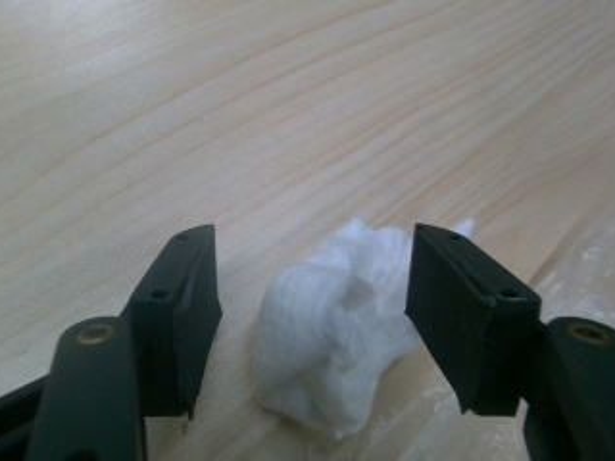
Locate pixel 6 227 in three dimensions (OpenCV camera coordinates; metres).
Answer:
(-0.083, -0.001, 0.108)

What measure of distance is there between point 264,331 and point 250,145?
0.071 m

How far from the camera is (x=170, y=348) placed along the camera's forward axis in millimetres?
68

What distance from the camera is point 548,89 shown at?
7.65 inches

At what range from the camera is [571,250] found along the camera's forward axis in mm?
159

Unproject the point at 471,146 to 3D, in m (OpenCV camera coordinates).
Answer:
(0.063, -0.032, 0.167)

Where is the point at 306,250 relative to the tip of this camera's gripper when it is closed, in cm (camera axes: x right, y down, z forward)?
(-0.1, -0.1, 1.6)

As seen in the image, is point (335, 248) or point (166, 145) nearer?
point (335, 248)

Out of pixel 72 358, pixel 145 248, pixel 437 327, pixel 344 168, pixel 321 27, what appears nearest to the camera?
pixel 72 358

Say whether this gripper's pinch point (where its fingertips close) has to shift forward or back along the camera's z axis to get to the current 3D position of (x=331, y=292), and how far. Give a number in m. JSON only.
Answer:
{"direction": "back", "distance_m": 0.023}

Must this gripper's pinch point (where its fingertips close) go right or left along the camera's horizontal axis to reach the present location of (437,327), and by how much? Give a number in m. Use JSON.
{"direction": "right", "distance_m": 0.026}

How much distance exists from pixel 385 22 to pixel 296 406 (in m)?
0.165

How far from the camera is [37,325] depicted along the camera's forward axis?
101 mm

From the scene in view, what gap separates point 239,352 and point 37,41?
0.125 m

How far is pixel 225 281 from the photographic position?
0.391ft

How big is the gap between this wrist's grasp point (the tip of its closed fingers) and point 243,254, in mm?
22

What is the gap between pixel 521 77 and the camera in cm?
19.3

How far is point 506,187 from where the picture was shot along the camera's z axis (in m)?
0.163

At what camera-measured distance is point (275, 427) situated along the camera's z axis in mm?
106

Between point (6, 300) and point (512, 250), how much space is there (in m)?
0.157

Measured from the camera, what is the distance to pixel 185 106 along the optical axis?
0.140m

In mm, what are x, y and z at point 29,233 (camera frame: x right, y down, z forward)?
(-77, 1, 109)

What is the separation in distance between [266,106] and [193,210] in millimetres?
49

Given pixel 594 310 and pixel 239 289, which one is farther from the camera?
pixel 594 310

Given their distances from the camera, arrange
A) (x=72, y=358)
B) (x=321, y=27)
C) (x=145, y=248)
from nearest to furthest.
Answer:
(x=72, y=358) < (x=145, y=248) < (x=321, y=27)

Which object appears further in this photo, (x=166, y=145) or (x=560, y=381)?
(x=166, y=145)

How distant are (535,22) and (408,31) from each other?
0.247ft
